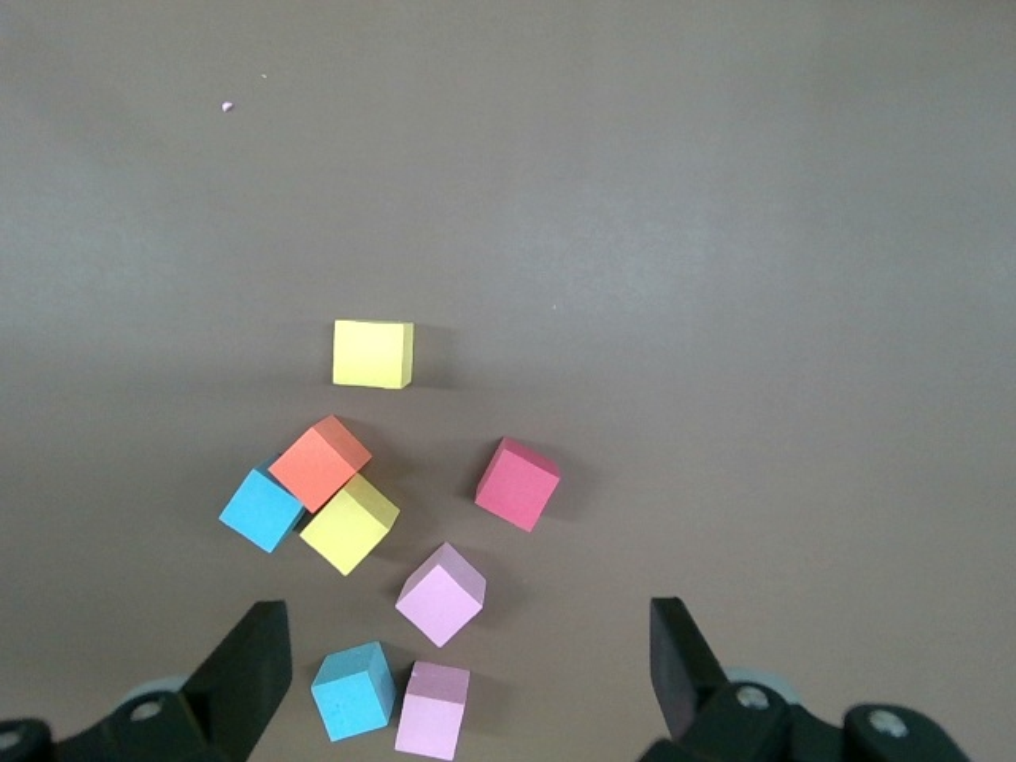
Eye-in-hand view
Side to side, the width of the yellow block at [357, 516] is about 0.078 m.
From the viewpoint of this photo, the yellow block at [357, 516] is 0.573 m away.
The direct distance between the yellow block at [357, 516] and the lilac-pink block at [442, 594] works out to 0.107 m.
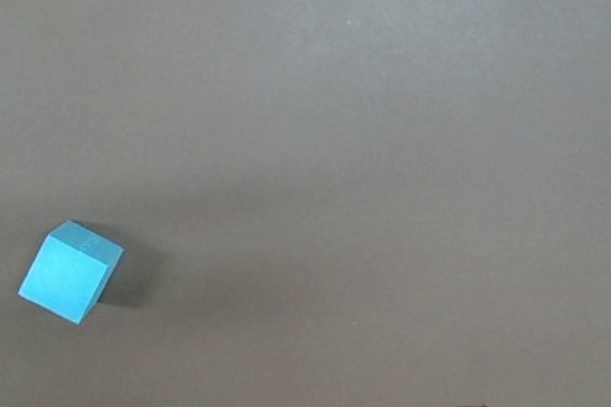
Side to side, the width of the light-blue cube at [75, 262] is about 0.064 m.
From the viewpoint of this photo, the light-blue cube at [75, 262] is 0.587 m away.
